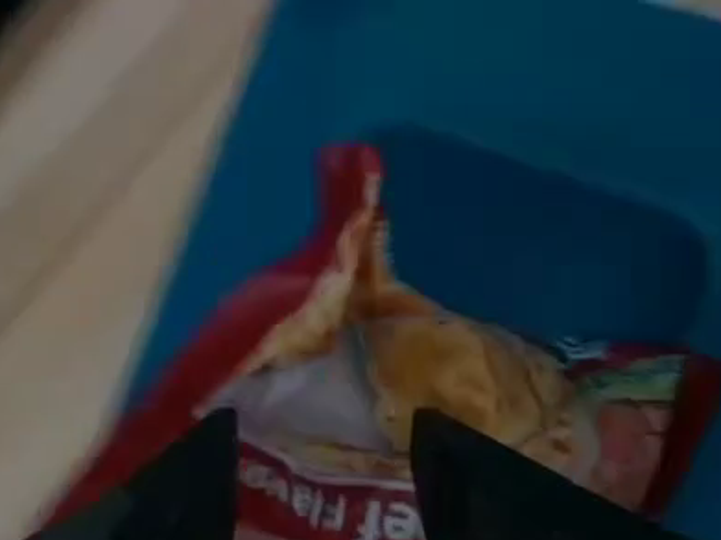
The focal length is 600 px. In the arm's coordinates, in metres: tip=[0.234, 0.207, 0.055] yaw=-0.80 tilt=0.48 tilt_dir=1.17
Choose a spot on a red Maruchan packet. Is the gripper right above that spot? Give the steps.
Red Maruchan packet: pixel (270, 356)
Spot straight below the gripper: (340, 438)
Error right in the picture ≈ -0.012 m
Error up in the picture ≈ 0.015 m
Picture right, in the arm's axes = (cos(yaw), sin(yaw)) = (cos(-0.80), sin(-0.80)) = (0.697, -0.717)
Picture up, in the arm's axes = (-sin(yaw), cos(yaw)) = (0.717, 0.697)
Move = error right × picture right + error up × picture up = -0.012 × (0.697, -0.717) + 0.015 × (0.717, 0.697) = (0.002, 0.019) m
Goal = tip + move = (0.234, 0.207) + (0.002, 0.019) = (0.236, 0.226) m
Length of the move = √(0.002² + 0.019²) = 0.019 m
Lined up (within 0.02 m)? 0.019 < 0.02, so yes
